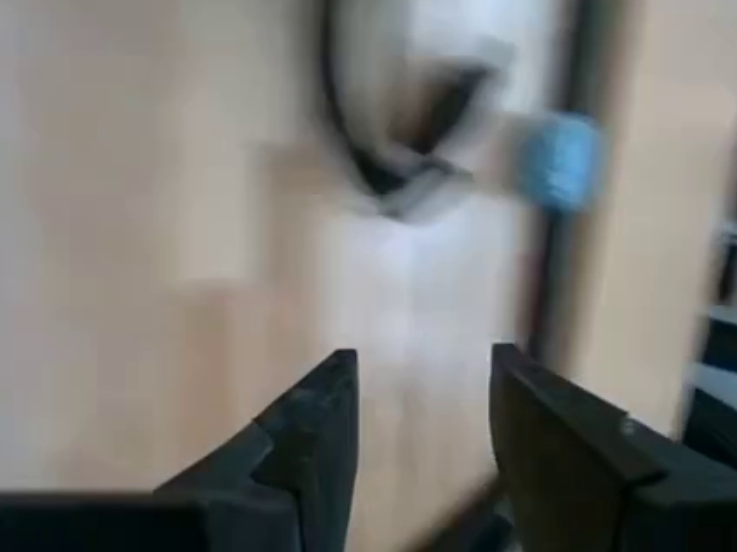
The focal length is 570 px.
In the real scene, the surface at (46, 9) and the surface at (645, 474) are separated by 179 millimetres, point to point.
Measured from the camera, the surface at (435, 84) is 284 millimetres away.
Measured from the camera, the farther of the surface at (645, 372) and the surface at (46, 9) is the surface at (645, 372).
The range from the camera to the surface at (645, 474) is 59 millimetres.
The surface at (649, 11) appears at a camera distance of 427 millimetres.
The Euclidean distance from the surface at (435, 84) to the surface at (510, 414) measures 225 millimetres.
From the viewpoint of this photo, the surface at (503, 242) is 366 millimetres away.
